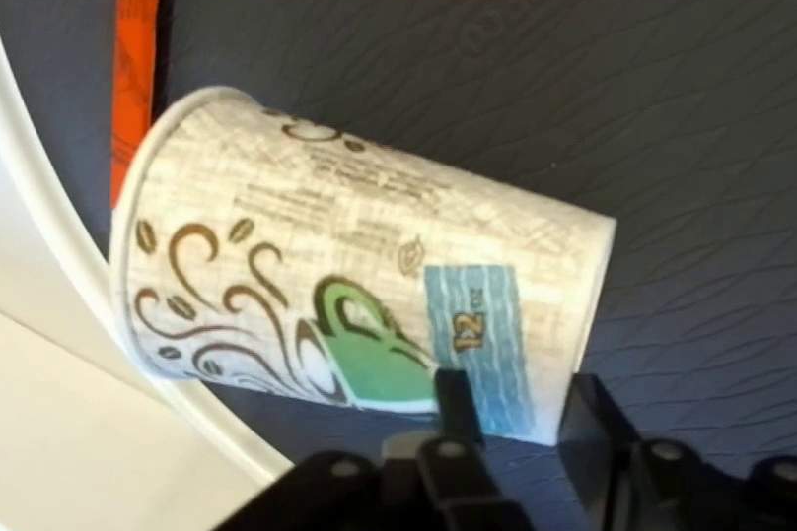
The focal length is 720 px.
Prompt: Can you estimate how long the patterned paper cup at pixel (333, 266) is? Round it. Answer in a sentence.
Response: In the real world, the longest dimension of the patterned paper cup at pixel (333, 266) is about 4 in.

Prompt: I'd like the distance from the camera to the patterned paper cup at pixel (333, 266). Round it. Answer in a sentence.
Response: Measured from the camera, the patterned paper cup at pixel (333, 266) is 6 in away.

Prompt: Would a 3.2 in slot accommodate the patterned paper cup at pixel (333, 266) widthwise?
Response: Yes

